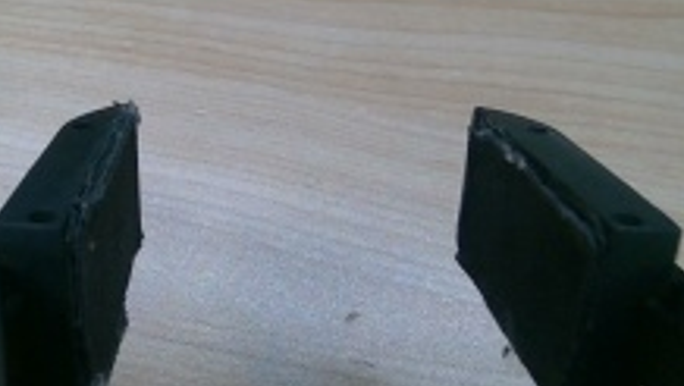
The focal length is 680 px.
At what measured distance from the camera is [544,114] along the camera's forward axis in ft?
0.576

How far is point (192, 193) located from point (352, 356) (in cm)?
4.8

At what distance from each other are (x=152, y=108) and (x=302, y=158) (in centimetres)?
3.8

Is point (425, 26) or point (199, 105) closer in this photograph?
point (199, 105)

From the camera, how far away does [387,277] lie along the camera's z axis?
145 millimetres

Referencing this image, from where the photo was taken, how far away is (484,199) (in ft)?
0.324

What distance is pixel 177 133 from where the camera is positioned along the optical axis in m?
0.154

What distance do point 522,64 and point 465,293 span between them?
0.069m

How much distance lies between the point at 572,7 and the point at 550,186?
0.131 metres

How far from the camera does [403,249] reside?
14.9 cm

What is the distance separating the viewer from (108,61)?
0.161 meters

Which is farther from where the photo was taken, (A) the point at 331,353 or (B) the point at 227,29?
(B) the point at 227,29

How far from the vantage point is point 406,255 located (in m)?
0.148

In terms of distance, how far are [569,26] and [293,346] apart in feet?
0.393

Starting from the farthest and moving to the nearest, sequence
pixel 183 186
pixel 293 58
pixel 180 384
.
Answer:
pixel 293 58, pixel 183 186, pixel 180 384

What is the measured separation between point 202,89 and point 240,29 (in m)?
0.022

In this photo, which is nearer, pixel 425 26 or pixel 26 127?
pixel 26 127

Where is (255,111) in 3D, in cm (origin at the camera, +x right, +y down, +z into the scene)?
(-2.1, -2.0, 16.1)

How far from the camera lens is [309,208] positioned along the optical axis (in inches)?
5.90

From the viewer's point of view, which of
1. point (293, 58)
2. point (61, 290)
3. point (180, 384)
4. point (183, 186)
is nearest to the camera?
point (61, 290)

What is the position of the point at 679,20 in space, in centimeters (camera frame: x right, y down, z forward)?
(9.4, -4.9, 20.2)

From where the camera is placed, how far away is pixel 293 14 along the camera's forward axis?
0.589 ft

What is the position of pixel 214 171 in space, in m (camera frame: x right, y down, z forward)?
(-0.029, -0.005, 0.151)
